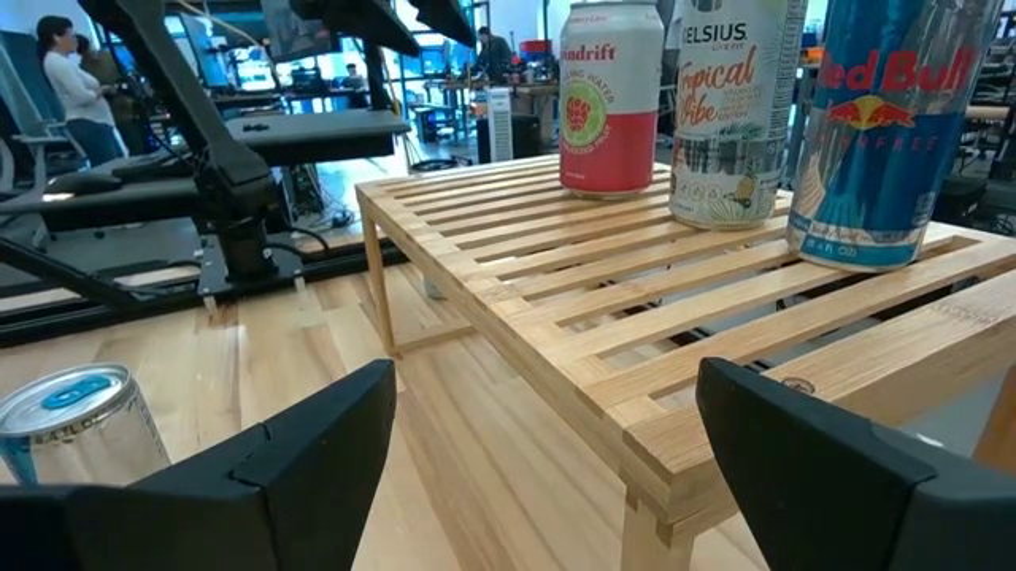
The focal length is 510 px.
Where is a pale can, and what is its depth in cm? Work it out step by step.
Position in the image: (738, 34)
Endpoints: (679, 108), (788, 117)
Apparent size = sqrt((788 - 679)^2 + (117 - 108)^2) = 109 px
Actual size: about 5.4 cm
Depth = focal length * actual size / apparent size = 510 * 5.4 / 109 = 25.3 cm
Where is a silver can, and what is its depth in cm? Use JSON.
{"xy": [80, 435], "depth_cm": 21.6}
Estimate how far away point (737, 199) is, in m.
0.268
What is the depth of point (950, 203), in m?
1.886
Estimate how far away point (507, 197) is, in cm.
37.9
